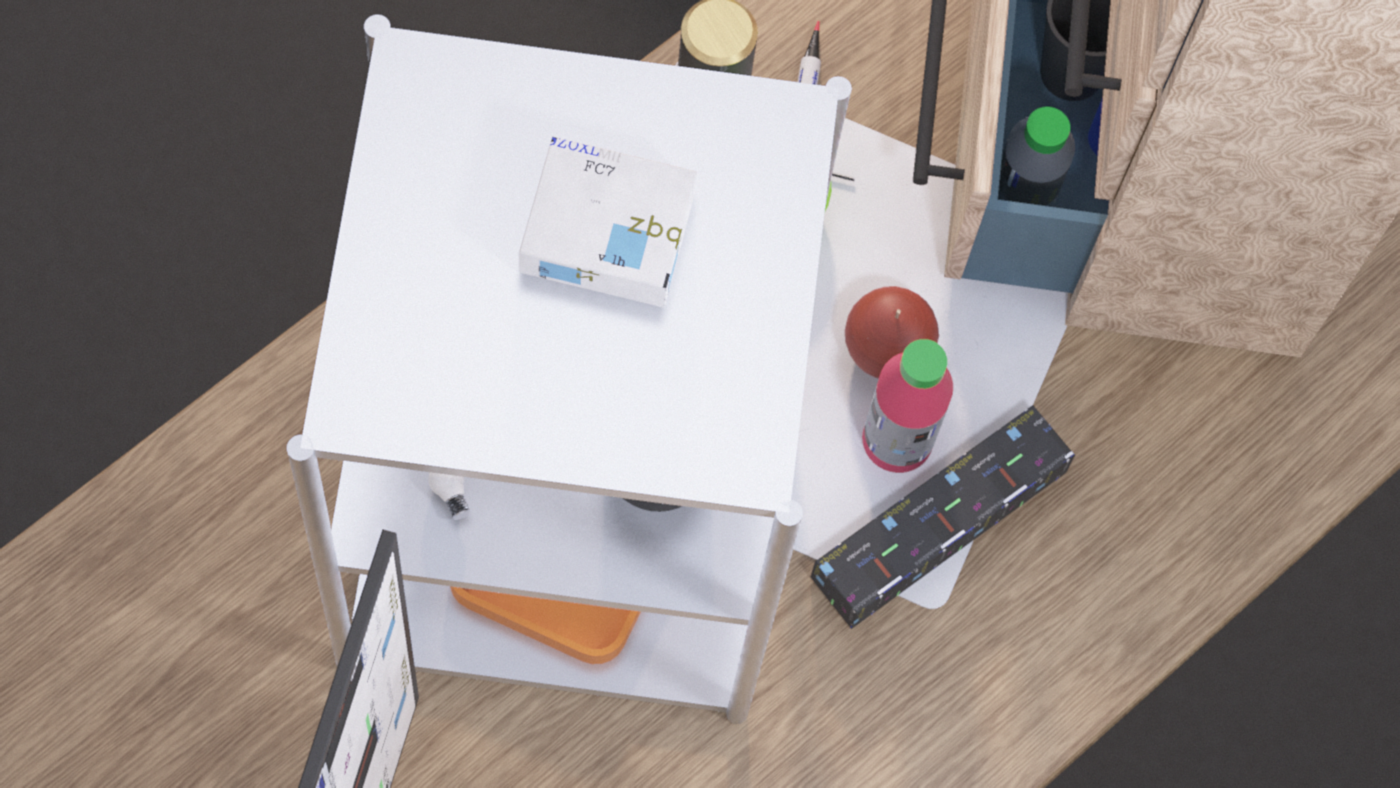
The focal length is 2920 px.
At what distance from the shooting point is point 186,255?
310.8 cm

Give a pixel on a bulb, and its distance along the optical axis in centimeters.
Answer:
(450, 493), 177.9 centimeters

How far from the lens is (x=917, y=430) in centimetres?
197.1

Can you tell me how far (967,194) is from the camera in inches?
78.46

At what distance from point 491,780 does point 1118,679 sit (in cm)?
43.5

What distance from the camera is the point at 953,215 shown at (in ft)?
6.832

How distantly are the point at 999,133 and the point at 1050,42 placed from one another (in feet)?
0.378

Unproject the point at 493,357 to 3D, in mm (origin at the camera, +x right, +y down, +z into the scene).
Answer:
(-113, -20, 1607)

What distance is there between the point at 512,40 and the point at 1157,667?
143.6 cm

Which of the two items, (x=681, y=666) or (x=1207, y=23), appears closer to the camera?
(x=1207, y=23)

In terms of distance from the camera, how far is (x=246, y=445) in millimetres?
2035

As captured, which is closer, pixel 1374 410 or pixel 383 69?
pixel 383 69

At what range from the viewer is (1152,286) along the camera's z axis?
79.47 inches

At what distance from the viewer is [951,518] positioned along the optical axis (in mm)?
2002

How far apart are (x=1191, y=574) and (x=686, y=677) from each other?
1.191ft

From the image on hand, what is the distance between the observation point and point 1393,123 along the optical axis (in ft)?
5.762

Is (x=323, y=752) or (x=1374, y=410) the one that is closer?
(x=323, y=752)

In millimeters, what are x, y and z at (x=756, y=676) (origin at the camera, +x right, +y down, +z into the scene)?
(36, 181, 1875)
